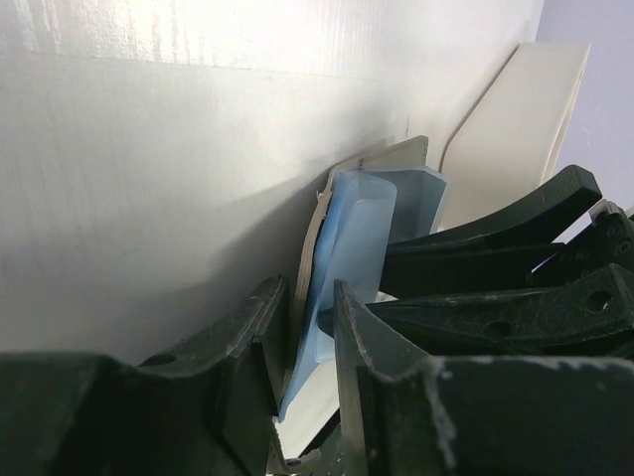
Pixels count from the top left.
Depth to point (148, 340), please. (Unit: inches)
About 4.7 inches from the camera.
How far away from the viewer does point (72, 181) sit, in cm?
It's about 8.8 centimeters away.
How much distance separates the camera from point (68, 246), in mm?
The depth is 91 millimeters.
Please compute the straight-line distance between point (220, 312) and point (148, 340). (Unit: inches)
1.2 inches or so.
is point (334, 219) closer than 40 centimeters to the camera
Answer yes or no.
Yes
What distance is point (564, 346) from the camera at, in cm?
Estimated at 12.4 centimeters.
